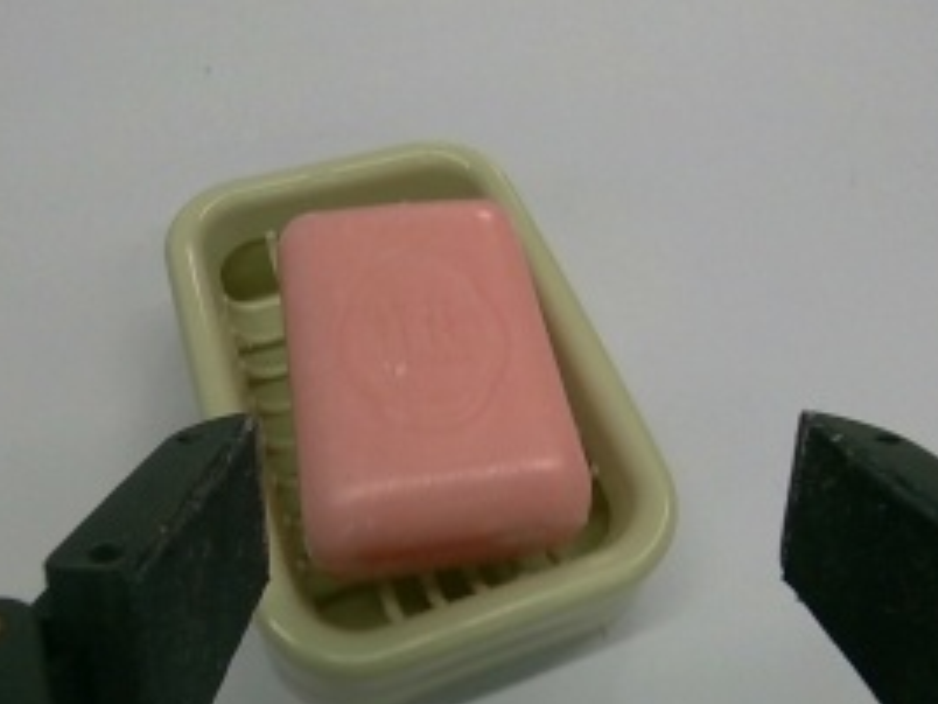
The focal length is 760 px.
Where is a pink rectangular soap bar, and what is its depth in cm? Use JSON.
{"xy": [432, 373], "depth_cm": 14.0}
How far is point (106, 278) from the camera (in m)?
0.20
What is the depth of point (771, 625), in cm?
16.6
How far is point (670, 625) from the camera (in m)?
0.17
